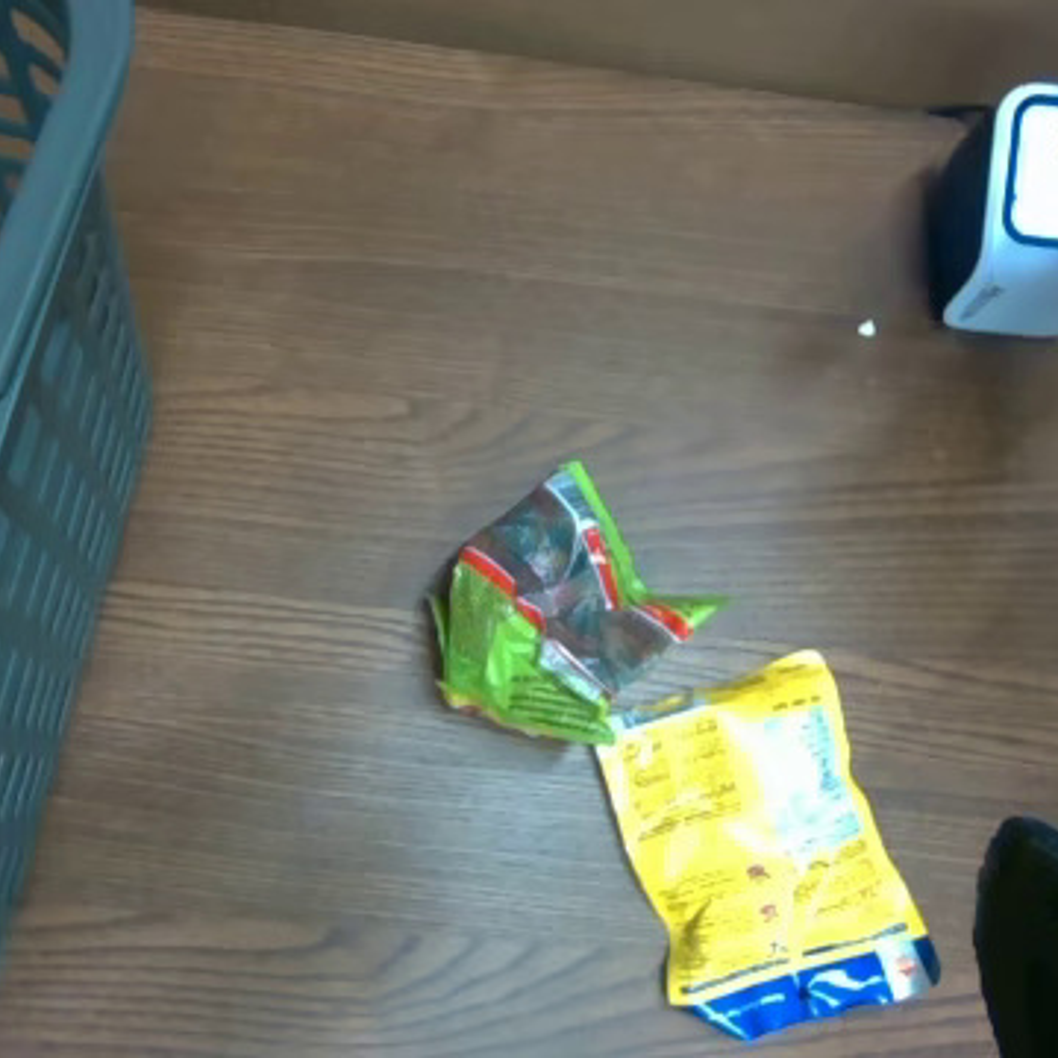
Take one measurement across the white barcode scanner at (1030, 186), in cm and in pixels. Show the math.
True size ≈ 14.4 cm
Opposite edges: (1030, 86), (1030, 336)
Size in pixels = 336 - 86 = 250 px
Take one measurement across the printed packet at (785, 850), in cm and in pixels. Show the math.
True size ≈ 12.3 cm
Opposite edges: (651, 899), (870, 820)
Size in pixels = √((870 - 651)² + (899 - 820)²) = 233 px
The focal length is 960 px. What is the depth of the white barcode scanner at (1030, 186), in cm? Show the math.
Distance from the camera = focal length × true size / size in pixels = 960 × 14.4 / 250 = 55.3 cm
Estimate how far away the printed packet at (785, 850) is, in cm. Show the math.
Distance from the camera = focal length × true size / size in pixels = 960 × 12.3 / 233 = 50.7 cm
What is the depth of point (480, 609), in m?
0.469
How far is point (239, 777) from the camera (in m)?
0.486
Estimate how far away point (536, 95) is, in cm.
62.0
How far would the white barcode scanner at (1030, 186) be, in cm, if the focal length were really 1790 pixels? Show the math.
Distance from the camera = focal length × true size / size in pixels = 1790 × 14.4 / 250 = 103.1 cm
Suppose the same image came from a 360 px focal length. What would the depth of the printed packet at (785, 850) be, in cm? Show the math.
Distance from the camera = focal length × true size / size in pixels = 360 × 12.3 / 233 = 19.0 cm
